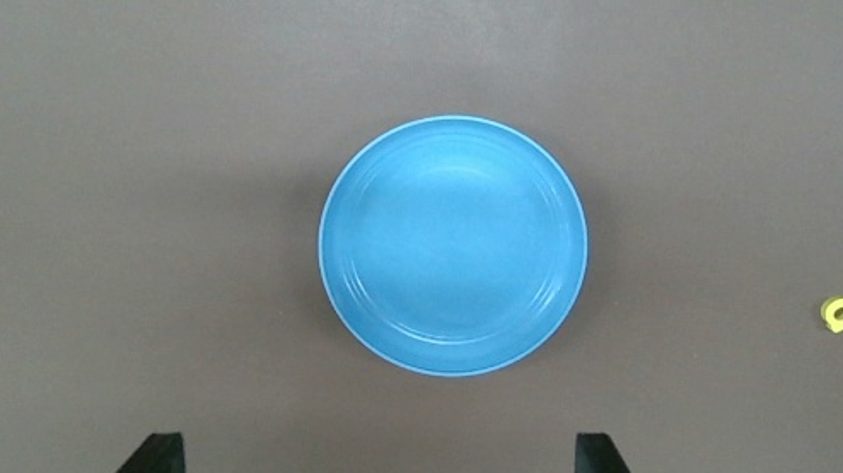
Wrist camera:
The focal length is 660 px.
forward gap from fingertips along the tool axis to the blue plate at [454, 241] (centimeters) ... 34.6
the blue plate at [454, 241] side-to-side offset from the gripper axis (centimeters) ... right by 3.4
